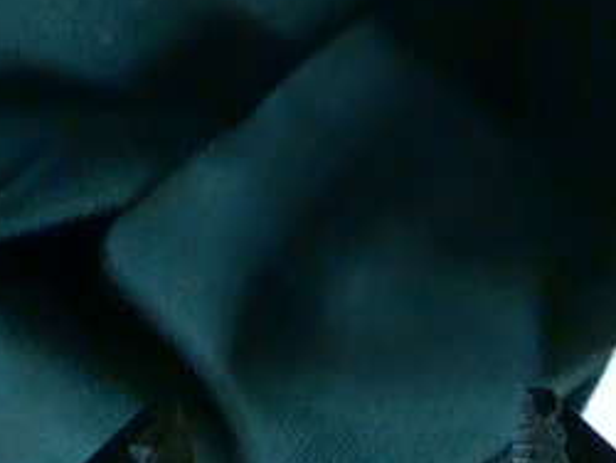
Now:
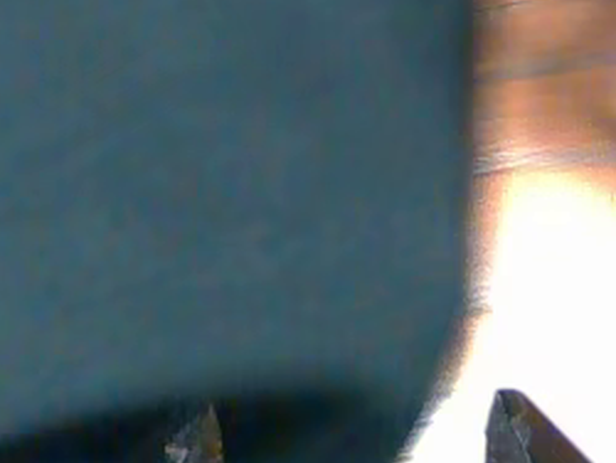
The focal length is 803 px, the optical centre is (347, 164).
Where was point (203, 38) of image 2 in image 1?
out of view
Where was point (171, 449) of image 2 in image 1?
on the gripper
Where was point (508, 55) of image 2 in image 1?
out of view
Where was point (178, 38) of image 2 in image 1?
out of view
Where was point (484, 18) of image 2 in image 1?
out of view
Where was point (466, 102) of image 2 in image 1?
out of view
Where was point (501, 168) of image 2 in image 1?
out of view
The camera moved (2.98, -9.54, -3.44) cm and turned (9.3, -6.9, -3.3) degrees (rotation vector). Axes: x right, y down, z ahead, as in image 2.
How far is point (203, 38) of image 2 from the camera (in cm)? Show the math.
Match in image 1: out of view, so can't triangulate
Depth by eye ≈ 16.9 cm
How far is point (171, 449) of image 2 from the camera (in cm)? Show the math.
Match in image 1: it moves with the camera, so can't triangulate
Depth by eye ≈ 7.7 cm
